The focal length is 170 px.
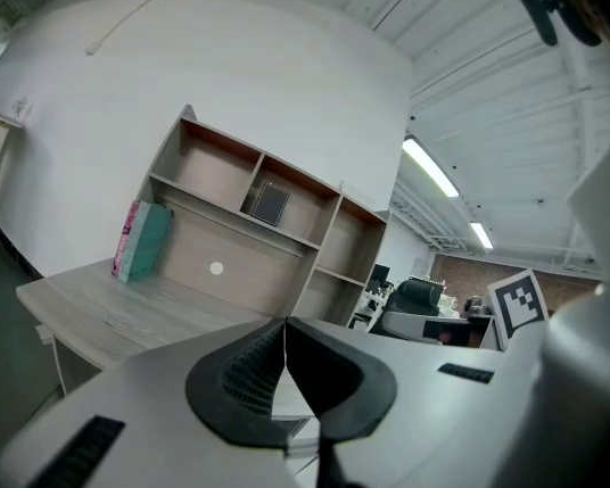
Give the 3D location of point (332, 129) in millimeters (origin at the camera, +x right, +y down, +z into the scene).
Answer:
(142, -534, 709)

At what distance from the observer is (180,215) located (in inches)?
20.71

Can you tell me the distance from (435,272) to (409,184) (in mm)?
3222

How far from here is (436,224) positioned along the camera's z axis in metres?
3.550

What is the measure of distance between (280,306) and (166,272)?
47.7 centimetres

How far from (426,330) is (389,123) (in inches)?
43.75

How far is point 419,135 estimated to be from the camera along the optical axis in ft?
6.019

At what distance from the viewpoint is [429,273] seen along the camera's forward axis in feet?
15.812

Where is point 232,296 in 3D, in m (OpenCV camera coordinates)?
(-0.283, 0.211, 0.629)

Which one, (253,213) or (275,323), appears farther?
(253,213)

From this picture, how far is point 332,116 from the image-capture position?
0.703 metres

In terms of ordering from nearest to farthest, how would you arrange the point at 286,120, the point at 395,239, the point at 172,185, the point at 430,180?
the point at 172,185 < the point at 286,120 < the point at 430,180 < the point at 395,239

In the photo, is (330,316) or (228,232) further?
(330,316)

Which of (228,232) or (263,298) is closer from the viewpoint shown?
(228,232)

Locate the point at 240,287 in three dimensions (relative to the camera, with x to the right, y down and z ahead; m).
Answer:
(-0.251, 0.173, 0.636)

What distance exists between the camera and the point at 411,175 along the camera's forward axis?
2.635 m

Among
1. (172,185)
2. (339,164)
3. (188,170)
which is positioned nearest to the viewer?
(172,185)

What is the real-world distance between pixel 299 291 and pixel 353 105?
0.948m

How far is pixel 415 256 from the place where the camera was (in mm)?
4523

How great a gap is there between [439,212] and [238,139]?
4.177m

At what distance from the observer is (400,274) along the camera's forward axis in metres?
4.353

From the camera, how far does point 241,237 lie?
0.618 m

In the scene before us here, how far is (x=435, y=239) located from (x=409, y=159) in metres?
3.012
